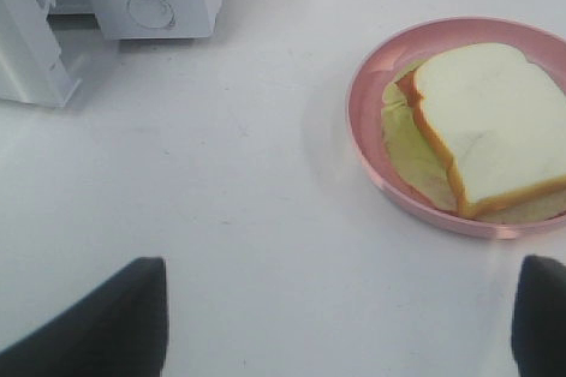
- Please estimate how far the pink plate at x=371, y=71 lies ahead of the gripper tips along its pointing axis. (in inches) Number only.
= 14.7
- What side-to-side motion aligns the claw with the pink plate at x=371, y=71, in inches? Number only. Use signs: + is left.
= -1.3
